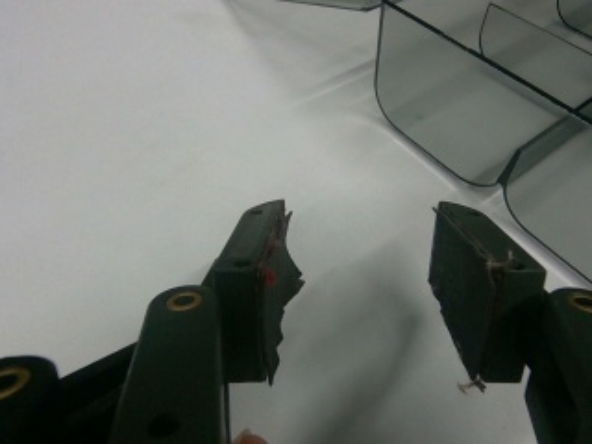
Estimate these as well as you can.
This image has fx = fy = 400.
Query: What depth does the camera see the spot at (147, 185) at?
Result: roughly 14.6 centimetres
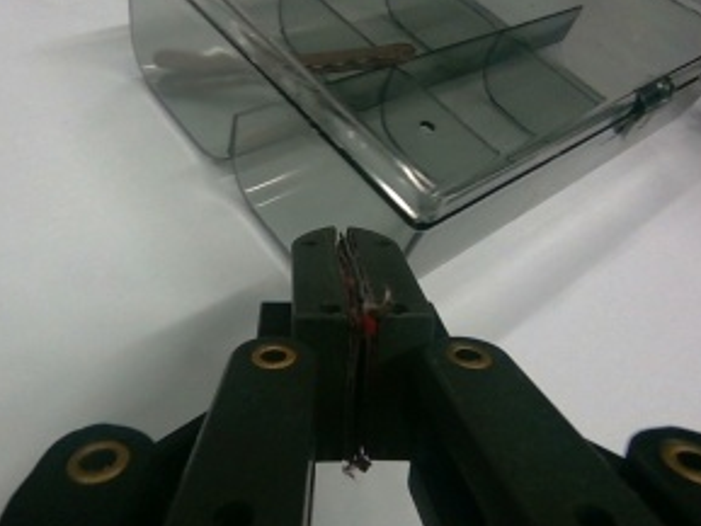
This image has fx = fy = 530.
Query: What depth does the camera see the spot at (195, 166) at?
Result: roughly 16.0 centimetres
